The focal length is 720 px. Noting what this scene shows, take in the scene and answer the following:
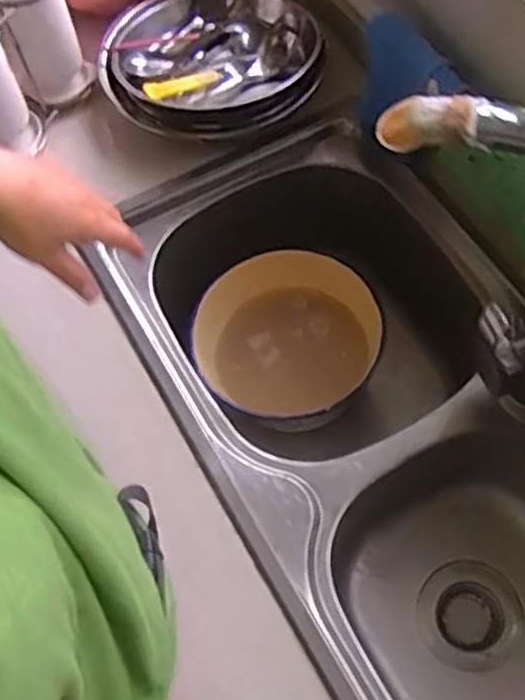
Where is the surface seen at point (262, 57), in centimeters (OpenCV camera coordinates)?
(0.2, -34.7, 88.9)

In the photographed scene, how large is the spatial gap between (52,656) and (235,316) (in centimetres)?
67.0

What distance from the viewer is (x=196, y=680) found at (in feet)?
1.92

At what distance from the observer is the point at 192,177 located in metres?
0.87

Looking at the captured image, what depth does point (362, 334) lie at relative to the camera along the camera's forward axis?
2.896 ft

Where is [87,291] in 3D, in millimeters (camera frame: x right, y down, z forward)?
(-138, -45, 590)

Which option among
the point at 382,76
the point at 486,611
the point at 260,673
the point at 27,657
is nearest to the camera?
the point at 27,657

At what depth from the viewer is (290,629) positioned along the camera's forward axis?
598 mm

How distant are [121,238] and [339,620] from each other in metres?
0.37

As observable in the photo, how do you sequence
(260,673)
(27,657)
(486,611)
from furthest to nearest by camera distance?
(486,611), (260,673), (27,657)

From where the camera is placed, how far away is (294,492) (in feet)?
2.17

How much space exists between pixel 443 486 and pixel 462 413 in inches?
4.71

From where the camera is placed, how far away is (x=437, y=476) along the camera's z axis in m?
0.80

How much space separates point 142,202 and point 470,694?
64.3 cm

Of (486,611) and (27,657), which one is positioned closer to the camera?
(27,657)

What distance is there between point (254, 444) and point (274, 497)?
0.07m

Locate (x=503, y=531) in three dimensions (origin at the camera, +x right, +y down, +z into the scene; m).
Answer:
(0.268, 0.201, 0.769)

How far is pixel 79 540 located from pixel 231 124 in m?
0.64

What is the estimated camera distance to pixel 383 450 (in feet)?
2.25

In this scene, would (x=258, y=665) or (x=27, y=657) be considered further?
(x=258, y=665)

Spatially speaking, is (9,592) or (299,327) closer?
(9,592)

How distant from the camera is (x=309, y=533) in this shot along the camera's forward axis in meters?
0.64

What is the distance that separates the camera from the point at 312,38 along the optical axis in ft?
2.95
